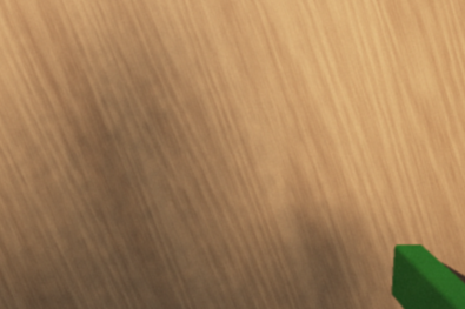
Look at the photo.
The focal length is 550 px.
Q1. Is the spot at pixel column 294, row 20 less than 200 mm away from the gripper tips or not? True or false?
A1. True

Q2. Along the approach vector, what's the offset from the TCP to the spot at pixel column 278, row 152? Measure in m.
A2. Roughly 0.055 m ahead of the tips.

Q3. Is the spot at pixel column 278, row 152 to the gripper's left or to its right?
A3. I'm going with right.

